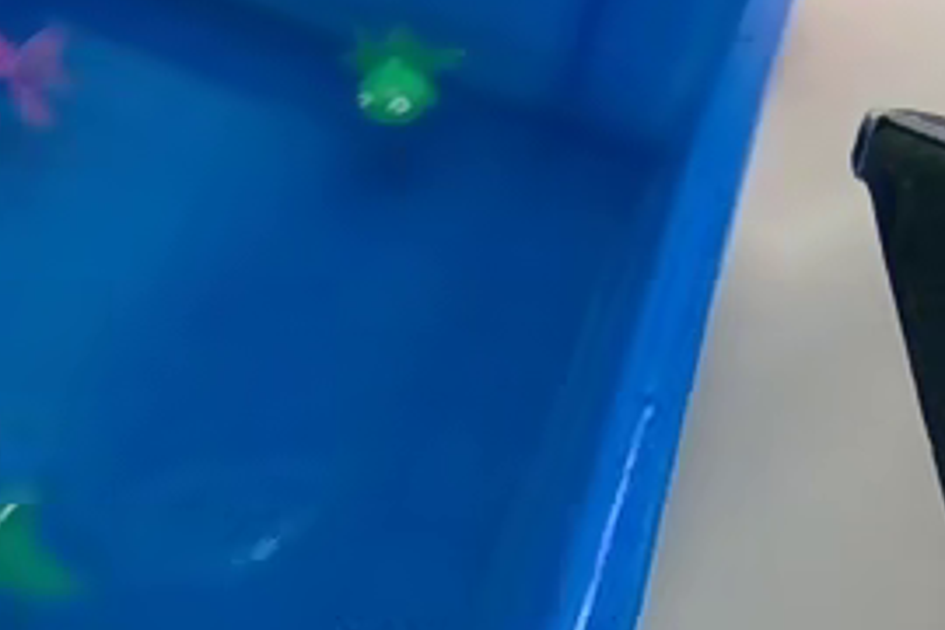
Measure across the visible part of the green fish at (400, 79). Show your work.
Actual size ≈ 2.3 cm
Endpoints: (353, 62), (435, 93)
Apparent size = √((435 − 353)² + (93 − 62)²) = 88 px
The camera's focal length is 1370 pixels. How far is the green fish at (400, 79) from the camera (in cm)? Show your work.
Depth = focal length × actual size ÷ apparent size = 1370 × 2.3 ÷ 88 = 35.8 cm
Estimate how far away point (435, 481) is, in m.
0.246
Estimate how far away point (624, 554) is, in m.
0.166
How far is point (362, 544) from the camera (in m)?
0.234
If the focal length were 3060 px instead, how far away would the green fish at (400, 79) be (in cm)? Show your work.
Depth = focal length × actual size ÷ apparent size = 3060 × 2.3 ÷ 88 = 80.0 cm
